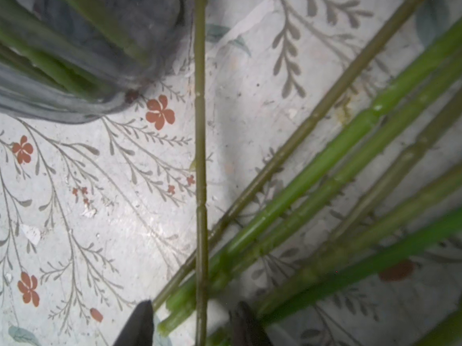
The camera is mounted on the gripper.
The planar move that aligns the end effector with the vase at column 139, row 14 is 15 millimetres left and 89 millimetres up.
The gripper's remaining advance to be level with the vase at column 139, row 14 is 32 millimetres.
